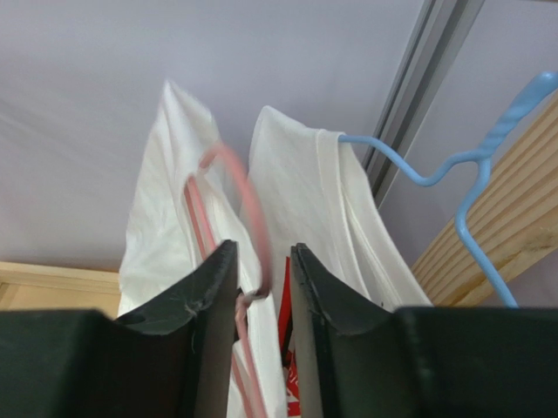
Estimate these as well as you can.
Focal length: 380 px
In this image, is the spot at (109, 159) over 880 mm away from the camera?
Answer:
No.
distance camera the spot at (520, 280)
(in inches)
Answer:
8.7 in.
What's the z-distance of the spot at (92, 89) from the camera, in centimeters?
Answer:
35.3 cm.
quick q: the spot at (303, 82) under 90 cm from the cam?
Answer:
Yes.
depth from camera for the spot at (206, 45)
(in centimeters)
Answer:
32.4 cm.
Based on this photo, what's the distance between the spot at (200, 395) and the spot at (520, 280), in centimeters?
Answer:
21.6 cm.
